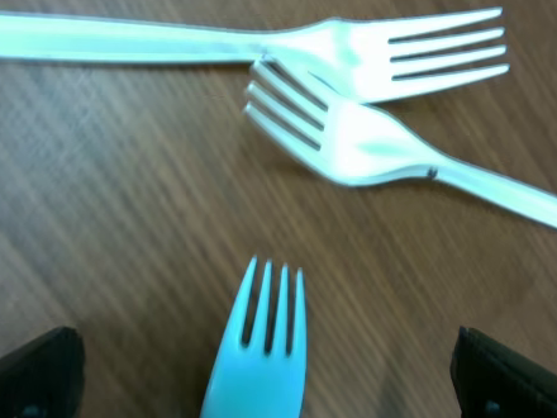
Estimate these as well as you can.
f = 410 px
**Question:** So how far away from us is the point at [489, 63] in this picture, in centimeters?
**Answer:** ~16.0 cm

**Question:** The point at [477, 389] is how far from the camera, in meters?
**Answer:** ~0.086 m

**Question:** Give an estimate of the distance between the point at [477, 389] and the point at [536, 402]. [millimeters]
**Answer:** ~19 mm

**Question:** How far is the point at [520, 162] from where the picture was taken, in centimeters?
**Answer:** ~16.1 cm

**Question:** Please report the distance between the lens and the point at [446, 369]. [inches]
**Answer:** ~5.4 in

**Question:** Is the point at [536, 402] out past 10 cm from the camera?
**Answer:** no

